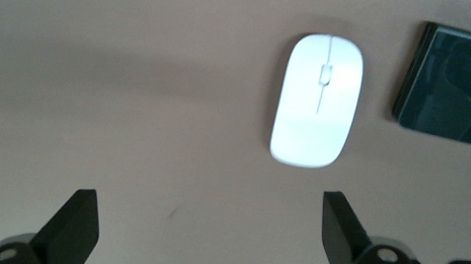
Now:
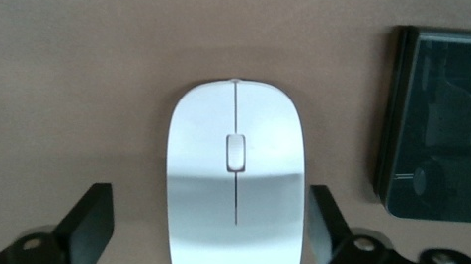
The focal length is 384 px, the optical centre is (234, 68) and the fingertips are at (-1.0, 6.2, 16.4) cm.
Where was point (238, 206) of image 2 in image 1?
[321, 102]
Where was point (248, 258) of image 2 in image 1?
[317, 133]
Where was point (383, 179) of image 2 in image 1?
[399, 107]
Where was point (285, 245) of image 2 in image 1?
[339, 129]
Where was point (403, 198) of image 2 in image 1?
[408, 118]
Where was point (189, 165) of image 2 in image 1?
[297, 76]
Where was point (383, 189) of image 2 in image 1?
[398, 112]
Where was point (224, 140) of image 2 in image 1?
[320, 67]
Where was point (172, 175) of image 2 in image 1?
[287, 80]
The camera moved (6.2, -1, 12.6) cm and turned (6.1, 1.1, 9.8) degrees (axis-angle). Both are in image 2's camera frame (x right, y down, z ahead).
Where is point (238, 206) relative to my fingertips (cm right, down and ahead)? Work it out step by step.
Same point in image 1: (321, 102)
Lens distortion: small
Corrected for the turn = (321, 102) rotated by (-6.1, -1.1, -9.8) degrees = (322, 128)
Parallax in x = 322 − 238 = 84 px
Pixels from centre = 322 − 234 = 88 px
Depth = (focal length × move right − pixels from centre × move ahead) / parallax = (384 × 6.2 − 88 × 12.6) / 84 = (2380.8 − 1108.8) / 84 = 1272 / 84 = 15.1 cm
Right of the camera = (x − centre x) × depth / focal length = (238 − 234) × 15.1 / 384 = 0.2 cm
Down from the camera = (y − centre y) × depth / focal length = (206 − 68) × 15.1 / 384 = 5.4 cm
From the fingertips = (right, down, depth) − fingertips = (0.2, 5.4, 15.1) − (-1.0, 6.2, 16.4) = (1.2, -0.8, -1.3) cm
If I closed now, would that point be between the fingertips? yes
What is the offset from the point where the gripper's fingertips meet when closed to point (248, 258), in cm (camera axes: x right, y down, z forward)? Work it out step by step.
Same point in image 1: (317, 133)
Lens distortion: small
Corrected for the turn = (317, 133) rotated by (-6.1, -1.1, -9.8) degrees = (325, 161)
Parallax in y = 161 − 258 = -97 px
Pixels from centre = 161 − 68 = 93 px
Depth = (focal length × move down − pixels from centre × move ahead) / parallax = (384 × (-1) − 93 × 12.6) / (-97) = (-384 − 1171.8) / (-97) = -1555.8 / (-97) = 16.0 cm
Right of the camera = (x − centre x) × depth / focal length = (248 − 234) × 16.0 / 384 = 0.6 cm
Down from the camera = (y − centre y) × depth / focal length = (258 − 68) × 16.0 / 384 = 7.9 cm
From the fingertips = (right, down, depth) − fingertips = (0.6, 7.9, 16.0) − (-1.0, 6.2, 16.4) = (1.6, 1.7, -0.4) cm
If I closed now, would that point be between the fingertips? maybe
